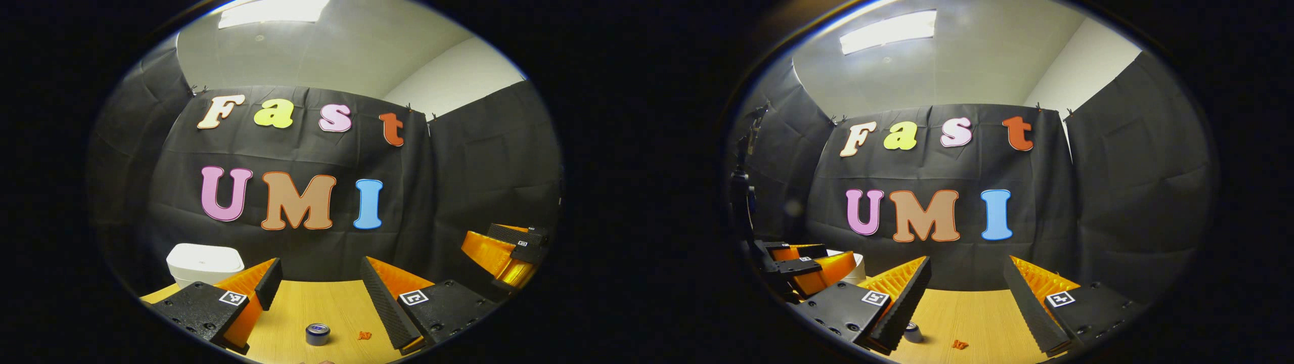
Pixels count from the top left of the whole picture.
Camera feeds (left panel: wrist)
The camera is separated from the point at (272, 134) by 76 centimetres.
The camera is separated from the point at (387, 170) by 78 centimetres.
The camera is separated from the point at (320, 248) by 70 centimetres.
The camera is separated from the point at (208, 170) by 68 centimetres.
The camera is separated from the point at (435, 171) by 76 centimetres.
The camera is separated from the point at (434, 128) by 80 centimetres.
